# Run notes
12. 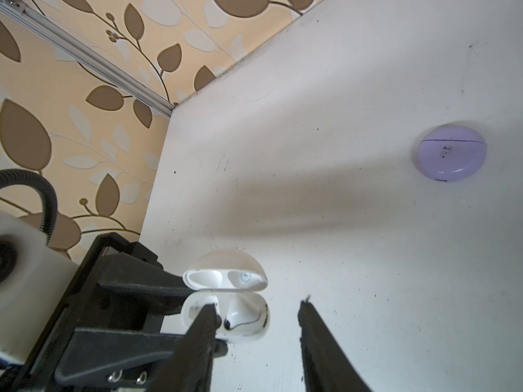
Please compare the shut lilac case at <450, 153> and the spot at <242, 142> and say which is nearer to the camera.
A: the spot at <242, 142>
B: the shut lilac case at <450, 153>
B
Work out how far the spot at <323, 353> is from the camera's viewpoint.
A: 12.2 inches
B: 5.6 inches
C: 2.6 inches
C
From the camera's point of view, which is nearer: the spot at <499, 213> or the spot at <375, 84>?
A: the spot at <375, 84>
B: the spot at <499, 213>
B
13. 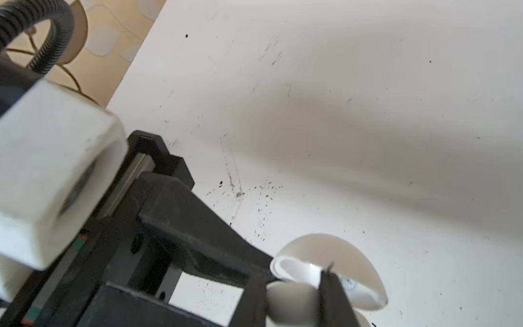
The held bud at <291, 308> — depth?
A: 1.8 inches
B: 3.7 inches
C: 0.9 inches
B
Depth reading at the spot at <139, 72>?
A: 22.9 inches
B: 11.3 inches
A
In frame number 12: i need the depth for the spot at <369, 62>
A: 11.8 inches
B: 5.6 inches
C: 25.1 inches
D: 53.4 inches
A
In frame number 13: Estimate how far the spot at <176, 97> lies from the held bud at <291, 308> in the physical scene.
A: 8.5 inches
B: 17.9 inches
B
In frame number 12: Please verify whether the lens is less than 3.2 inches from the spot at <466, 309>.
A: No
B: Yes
A
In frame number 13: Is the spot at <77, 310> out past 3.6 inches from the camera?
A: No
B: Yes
B
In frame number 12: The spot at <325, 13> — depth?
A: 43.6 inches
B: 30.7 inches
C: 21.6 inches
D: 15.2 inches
D
